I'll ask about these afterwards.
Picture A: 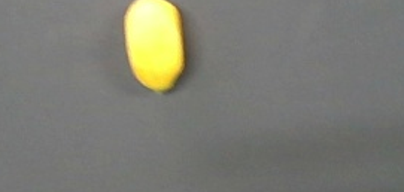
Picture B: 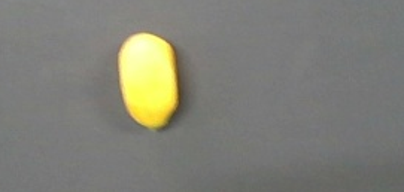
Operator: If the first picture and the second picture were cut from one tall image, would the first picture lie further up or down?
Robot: down
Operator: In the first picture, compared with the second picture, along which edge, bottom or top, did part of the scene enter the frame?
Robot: bottom
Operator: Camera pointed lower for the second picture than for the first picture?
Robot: no
